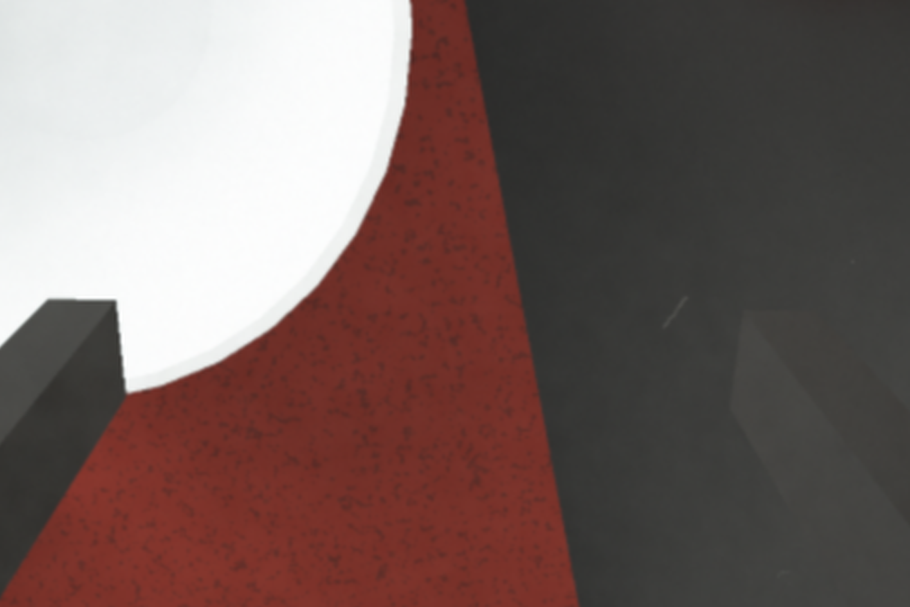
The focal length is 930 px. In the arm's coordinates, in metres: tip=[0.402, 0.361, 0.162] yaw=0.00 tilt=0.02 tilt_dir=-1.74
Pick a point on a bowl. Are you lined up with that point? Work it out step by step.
Bowl: pixel (102, 68)
Going straight down, the gripper lands at: (430, 195)
Offset right in the image ~ -0.071 m
Offset up in the image ~ 0.029 m
Image right, in the arm's axes = (cos(yaw), sin(yaw)) = (cos(0.00), sin(0.00)) = (1.000, 0.000)
Image up, in the arm's axes = (-sin(yaw), cos(yaw)) = (0.000, 1.000)
Move = offset right * image right + offset up * image up = -0.071 * (1.000, 0.000) + 0.029 * (0.000, 1.000) = (-0.071, 0.029) m
Goal = tip + move = (0.402, 0.361) + (-0.071, 0.029) = (0.331, 0.390) m
Length of the move = sqrt((-0.071)**2 + 0.029**2) = 0.077 m
Lined up (within 0.02 m)? 0.077 >= 0.02, so no
